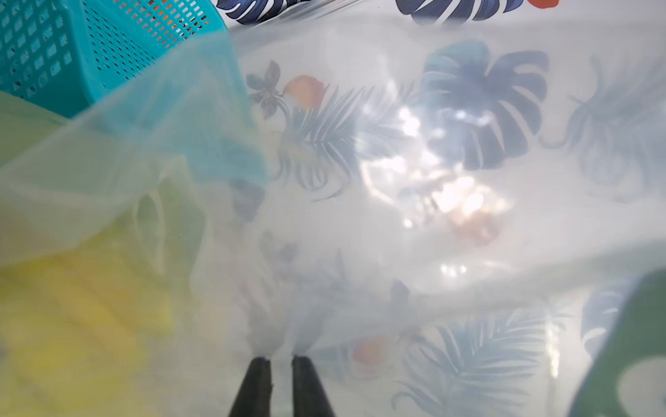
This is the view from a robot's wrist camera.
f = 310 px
the spot at (641,45) z-depth	63.5 cm.
spatial distance the spot at (525,150) to the spot at (260,43)	56.8 cm.
more distant of the spot at (446,95) / the spot at (35,11)	The spot at (446,95).
